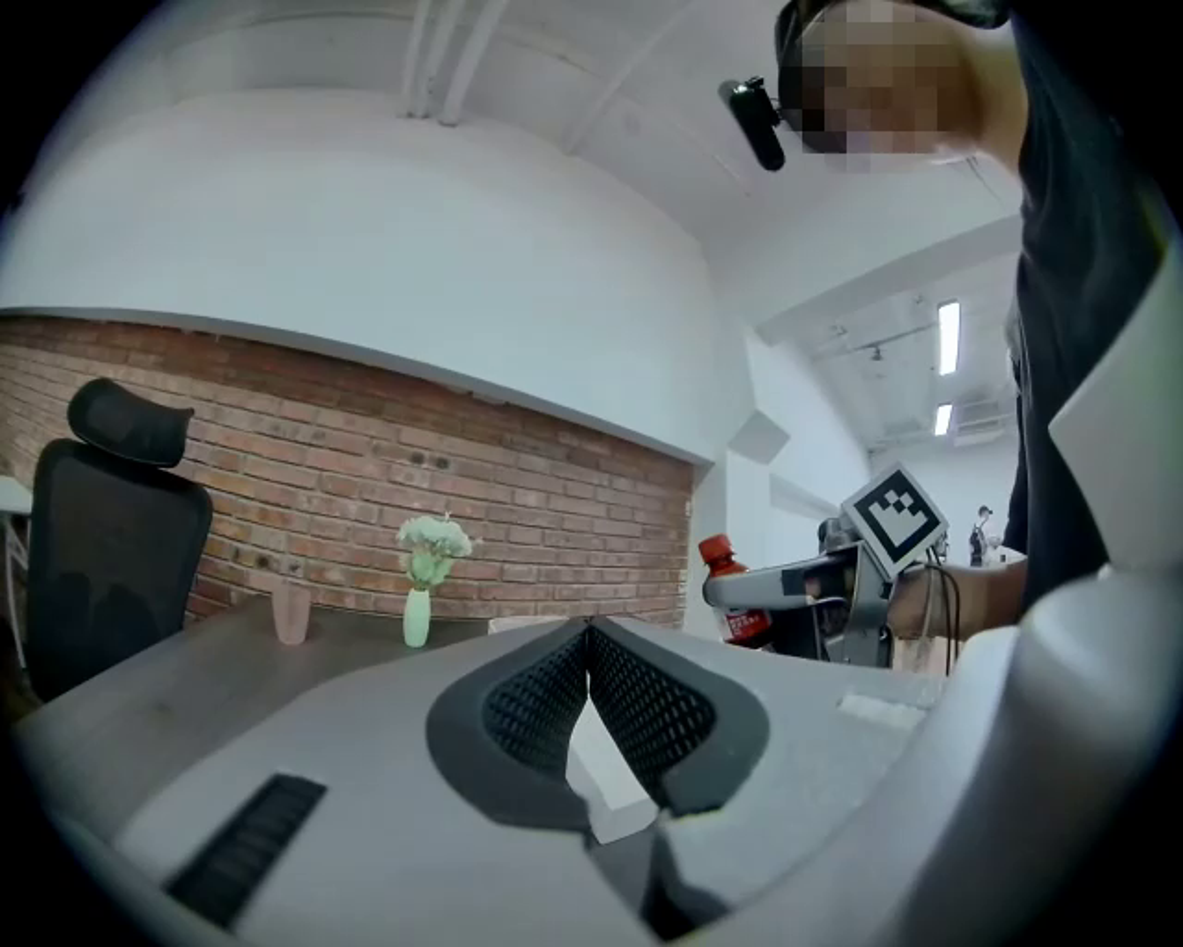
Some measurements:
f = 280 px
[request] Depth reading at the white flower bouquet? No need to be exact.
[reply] 56 cm
